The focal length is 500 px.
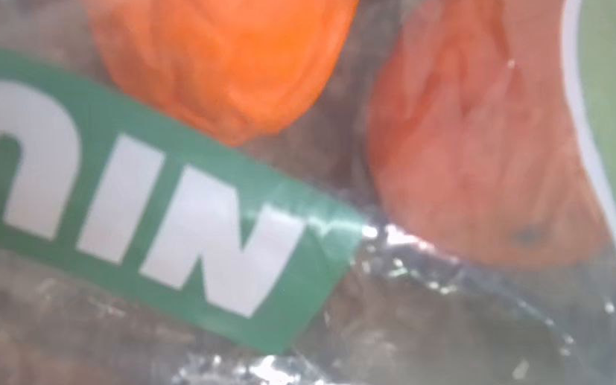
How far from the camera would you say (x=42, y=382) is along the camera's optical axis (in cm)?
11.6

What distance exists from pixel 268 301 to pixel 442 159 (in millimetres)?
51

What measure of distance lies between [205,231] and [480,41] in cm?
7.7

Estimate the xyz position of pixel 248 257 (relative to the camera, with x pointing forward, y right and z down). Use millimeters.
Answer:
(93, -12, 12)

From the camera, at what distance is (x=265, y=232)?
0.092m

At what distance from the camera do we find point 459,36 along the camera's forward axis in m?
0.124

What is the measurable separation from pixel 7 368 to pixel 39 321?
1.3 cm

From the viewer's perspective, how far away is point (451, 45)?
0.405 feet

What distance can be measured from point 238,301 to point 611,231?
85mm

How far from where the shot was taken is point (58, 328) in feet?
0.399

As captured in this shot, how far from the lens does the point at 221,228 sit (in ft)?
0.299

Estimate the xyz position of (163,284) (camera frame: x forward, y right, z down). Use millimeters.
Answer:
(92, -28, 17)

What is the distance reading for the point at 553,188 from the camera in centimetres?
11.8

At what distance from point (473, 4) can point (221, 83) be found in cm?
6.3

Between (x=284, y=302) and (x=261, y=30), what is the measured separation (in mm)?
53

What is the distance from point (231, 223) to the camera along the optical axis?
0.091 metres

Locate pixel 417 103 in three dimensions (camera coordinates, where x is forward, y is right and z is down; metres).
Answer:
(0.120, 0.024, -0.018)

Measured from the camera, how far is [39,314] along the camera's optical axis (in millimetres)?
121
